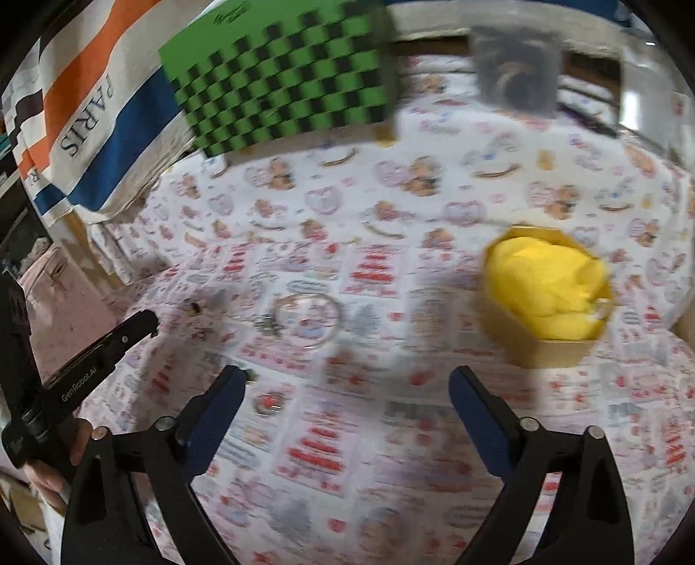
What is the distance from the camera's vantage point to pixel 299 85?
0.14 m

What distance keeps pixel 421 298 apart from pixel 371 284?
0.160ft

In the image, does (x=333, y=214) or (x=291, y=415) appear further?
(x=333, y=214)

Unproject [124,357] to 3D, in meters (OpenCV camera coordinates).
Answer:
(-0.292, 0.085, 0.251)

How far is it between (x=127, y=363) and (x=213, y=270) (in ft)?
0.57

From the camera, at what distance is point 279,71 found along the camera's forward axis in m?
0.13

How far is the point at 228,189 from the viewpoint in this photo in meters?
0.26

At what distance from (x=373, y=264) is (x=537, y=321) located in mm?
157

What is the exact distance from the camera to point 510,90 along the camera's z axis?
0.14 m

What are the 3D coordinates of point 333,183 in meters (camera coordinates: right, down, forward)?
(-0.013, -0.100, 0.229)

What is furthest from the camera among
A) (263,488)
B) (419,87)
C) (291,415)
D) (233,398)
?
(419,87)

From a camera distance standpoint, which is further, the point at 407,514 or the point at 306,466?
the point at 306,466

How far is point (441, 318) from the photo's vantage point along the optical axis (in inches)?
8.17

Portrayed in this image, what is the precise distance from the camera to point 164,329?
0.868 feet

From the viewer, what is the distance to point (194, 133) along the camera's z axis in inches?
7.21

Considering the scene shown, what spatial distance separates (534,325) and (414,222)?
143mm

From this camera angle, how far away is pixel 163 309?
297 millimetres
